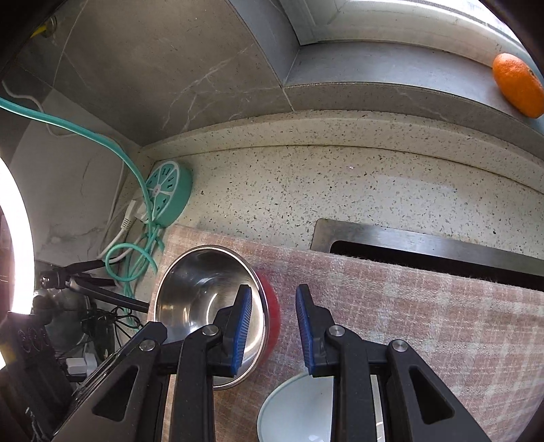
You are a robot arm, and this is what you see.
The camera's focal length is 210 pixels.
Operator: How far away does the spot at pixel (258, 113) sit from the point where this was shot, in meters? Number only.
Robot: 0.227
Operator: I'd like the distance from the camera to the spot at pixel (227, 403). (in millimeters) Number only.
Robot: 162
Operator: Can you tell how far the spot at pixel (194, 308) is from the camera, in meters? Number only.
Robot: 0.177
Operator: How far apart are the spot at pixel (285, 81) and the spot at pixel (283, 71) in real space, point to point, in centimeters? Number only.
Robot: 1.2
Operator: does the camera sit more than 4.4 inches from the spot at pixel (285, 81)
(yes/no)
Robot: yes
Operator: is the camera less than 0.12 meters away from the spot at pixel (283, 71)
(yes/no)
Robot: no
